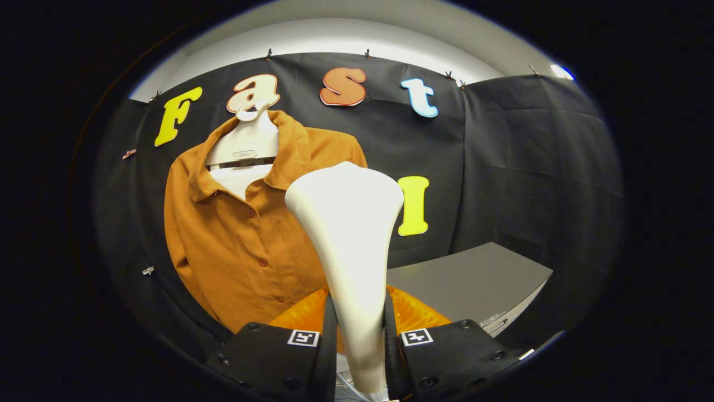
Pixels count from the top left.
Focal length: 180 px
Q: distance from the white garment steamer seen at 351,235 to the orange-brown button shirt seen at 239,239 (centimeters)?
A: ~23.8 centimeters
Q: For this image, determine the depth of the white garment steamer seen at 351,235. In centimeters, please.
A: ~11.1 centimeters
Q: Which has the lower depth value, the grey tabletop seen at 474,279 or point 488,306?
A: point 488,306
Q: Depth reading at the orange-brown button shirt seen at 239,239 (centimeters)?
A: ~24.6 centimeters
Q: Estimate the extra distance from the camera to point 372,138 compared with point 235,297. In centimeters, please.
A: ~46.0 centimeters
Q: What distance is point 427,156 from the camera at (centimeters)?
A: ~79.8 centimeters
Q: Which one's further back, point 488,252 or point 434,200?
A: point 434,200
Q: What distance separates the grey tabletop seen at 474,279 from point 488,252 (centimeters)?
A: ~17.6 centimeters
